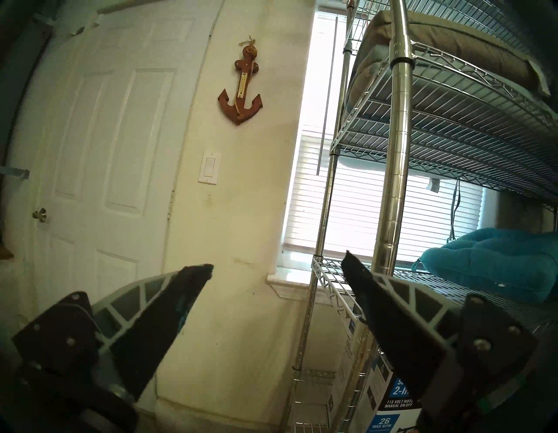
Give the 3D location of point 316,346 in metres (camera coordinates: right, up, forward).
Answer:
(0.142, -0.475, 0.705)

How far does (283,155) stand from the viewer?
2.416 feet

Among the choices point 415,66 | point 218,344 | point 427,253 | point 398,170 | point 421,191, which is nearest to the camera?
point 398,170

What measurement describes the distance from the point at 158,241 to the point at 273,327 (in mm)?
533

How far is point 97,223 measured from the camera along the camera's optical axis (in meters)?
0.80

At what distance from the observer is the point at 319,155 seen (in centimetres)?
78.2

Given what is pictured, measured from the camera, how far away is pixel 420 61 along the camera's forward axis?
0.771ft

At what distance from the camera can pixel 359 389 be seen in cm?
21.6

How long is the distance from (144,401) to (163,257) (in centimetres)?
71.3

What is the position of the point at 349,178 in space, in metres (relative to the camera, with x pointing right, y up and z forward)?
(0.276, 0.128, 0.783)

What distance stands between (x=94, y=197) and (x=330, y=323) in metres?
1.07

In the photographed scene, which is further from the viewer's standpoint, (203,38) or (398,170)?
(203,38)

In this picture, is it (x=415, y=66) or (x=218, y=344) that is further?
(x=218, y=344)

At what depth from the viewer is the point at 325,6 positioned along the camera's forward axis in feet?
2.58

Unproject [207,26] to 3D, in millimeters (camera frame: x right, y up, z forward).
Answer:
(-301, 812, 801)

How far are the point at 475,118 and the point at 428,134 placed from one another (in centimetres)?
12.6

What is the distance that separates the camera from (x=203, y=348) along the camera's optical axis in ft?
2.38

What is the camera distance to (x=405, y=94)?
224 mm

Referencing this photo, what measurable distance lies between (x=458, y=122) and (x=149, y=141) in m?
0.98

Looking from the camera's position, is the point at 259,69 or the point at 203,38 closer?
the point at 259,69

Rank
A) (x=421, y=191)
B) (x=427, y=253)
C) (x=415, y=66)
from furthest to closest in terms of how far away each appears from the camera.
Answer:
(x=421, y=191)
(x=427, y=253)
(x=415, y=66)

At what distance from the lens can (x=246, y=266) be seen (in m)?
0.73

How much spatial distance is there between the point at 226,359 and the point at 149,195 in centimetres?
68.3
